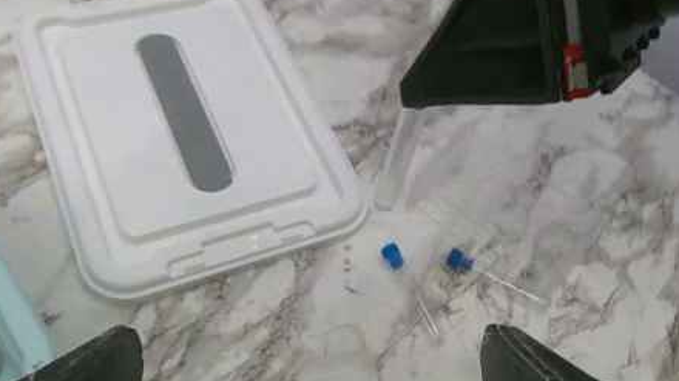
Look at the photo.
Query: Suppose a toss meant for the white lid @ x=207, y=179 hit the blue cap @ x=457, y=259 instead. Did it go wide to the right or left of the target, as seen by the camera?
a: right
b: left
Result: a
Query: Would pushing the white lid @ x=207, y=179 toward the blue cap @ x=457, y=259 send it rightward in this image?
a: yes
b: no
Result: a
